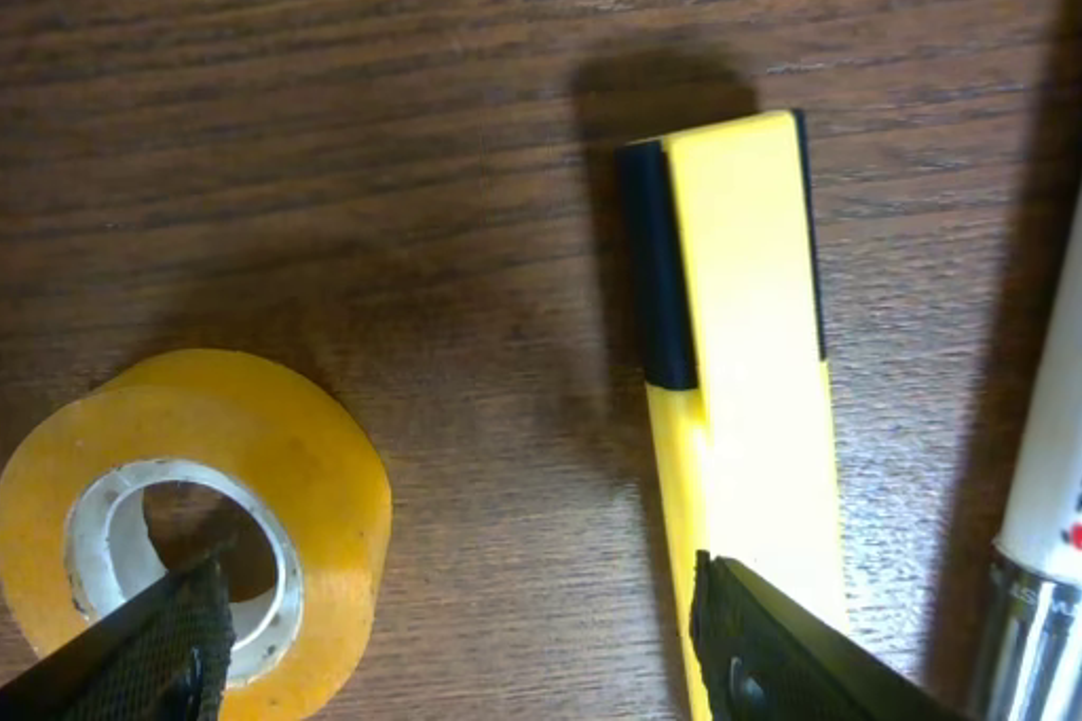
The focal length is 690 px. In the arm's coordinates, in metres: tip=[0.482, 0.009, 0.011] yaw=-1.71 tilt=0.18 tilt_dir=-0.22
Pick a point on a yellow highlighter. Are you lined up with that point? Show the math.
Yellow highlighter: pixel (715, 178)
Spot straight below the gripper: (464, 517)
Gap right in the picture ≈ 0.031 m
Gap up in the picture ≈ 0.056 m
Picture right, in the arm's axes = (cos(yaw), sin(yaw)) = (cos(-1.71), sin(-1.71)) = (-0.139, -0.990)
Picture up, in the arm's axes = (-sin(yaw), cos(yaw)) = (0.990, -0.139)
Move = gap right × picture right + gap up × picture up = 0.031 × (-0.139, -0.990) + 0.056 × (0.990, -0.139) = (0.051, -0.038) m
Target = tip + move = (0.482, 0.009) + (0.051, -0.038) = (0.533, -0.029) m
Length of the move = √(0.051² + (-0.038)²) = 0.064 m
Lined up (within 0.02 m)? 0.064 ≥ 0.02, so no
